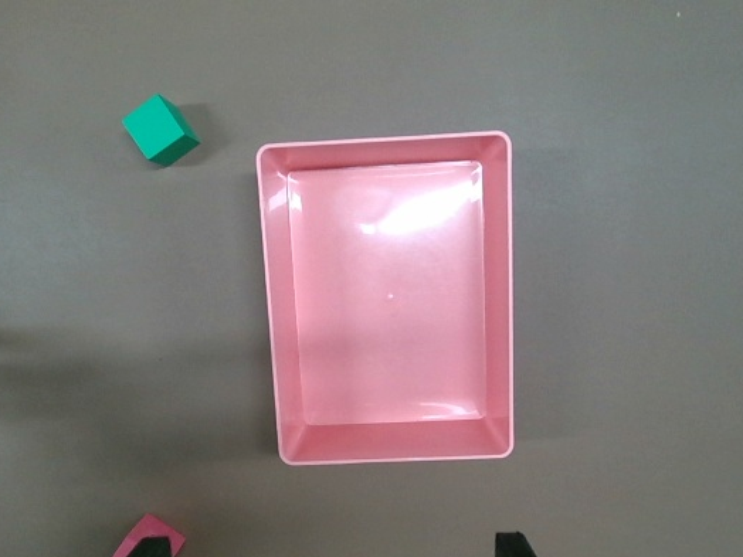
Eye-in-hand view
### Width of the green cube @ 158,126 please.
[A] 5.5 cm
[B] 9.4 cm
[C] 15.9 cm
[A]

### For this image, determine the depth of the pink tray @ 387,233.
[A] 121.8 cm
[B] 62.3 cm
[B]

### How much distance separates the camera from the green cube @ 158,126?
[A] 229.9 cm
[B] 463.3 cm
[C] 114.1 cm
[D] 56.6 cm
[D]

